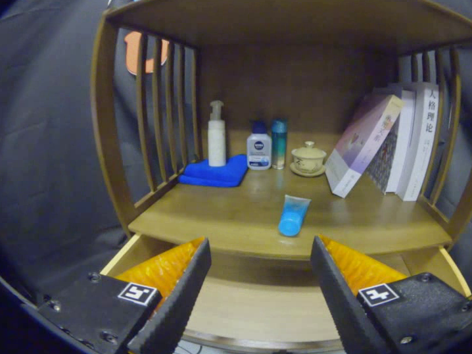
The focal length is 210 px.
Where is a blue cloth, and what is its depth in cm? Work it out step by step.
Location: (223, 176)
Edge pixels: (185, 170), (246, 170)
Size in the image = 246 - 185 = 61 px
Real size ≈ 14.0 cm
Depth = focal length · real size / size in the image = 210 · 14.0 / 61 = 48.2 cm
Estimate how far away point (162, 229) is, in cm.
27.7
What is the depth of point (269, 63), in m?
0.48
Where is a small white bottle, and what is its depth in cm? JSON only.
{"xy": [258, 147], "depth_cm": 51.4}
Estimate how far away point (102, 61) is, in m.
0.18
